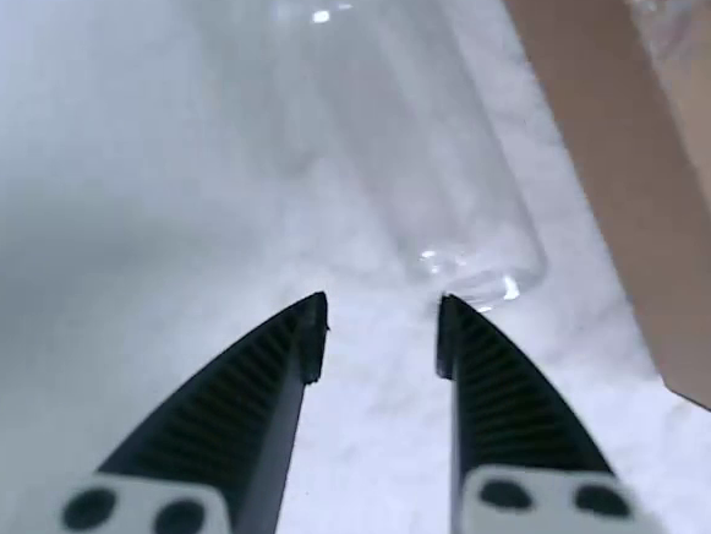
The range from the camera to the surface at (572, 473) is 8.2cm.
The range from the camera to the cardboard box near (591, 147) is 15.7cm.
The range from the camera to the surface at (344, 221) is 17.1cm.
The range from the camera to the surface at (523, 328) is 18.3cm.
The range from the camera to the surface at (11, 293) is 16.3cm.
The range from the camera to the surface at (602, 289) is 18.6cm.
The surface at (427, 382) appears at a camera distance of 18.0cm.
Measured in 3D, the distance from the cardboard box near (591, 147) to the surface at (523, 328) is 6.2cm.
